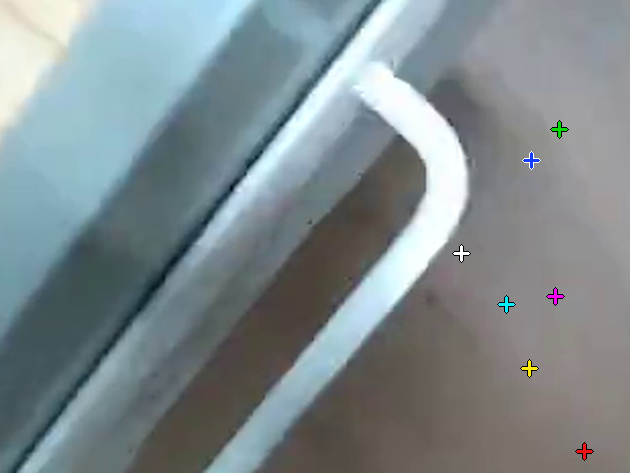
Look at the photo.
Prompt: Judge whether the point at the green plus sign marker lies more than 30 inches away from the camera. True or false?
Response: false

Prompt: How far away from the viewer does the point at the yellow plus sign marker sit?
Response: ~14.9 inches

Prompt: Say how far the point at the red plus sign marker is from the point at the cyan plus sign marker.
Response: ~3.2 inches

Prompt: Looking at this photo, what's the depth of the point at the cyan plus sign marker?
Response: ~15.0 inches

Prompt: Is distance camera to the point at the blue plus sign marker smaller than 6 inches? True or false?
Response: false

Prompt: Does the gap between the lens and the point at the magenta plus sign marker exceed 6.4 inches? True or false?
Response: true

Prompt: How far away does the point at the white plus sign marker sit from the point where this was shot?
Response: ~15.2 inches

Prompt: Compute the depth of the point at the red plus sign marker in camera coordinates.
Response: ~14.7 inches

